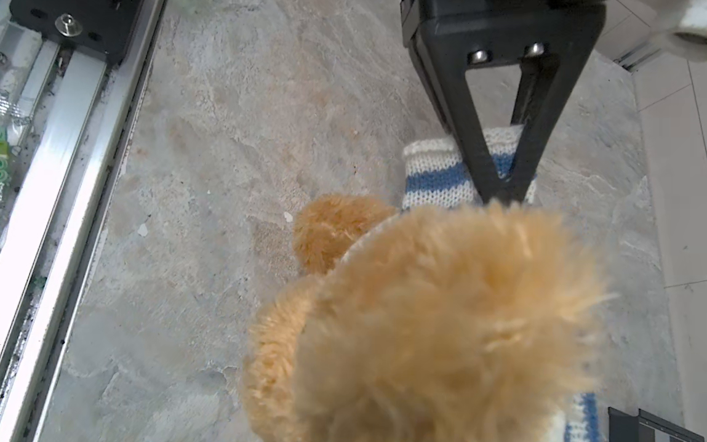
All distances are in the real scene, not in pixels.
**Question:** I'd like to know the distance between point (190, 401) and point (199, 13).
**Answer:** 30.4 cm

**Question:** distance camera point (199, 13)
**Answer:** 38.4 cm

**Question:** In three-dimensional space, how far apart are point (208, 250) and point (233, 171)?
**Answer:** 6.7 cm

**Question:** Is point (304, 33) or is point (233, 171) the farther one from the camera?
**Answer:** point (304, 33)

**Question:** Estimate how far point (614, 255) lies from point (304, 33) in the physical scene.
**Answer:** 48.1 cm

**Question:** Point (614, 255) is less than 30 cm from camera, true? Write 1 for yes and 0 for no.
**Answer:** 0

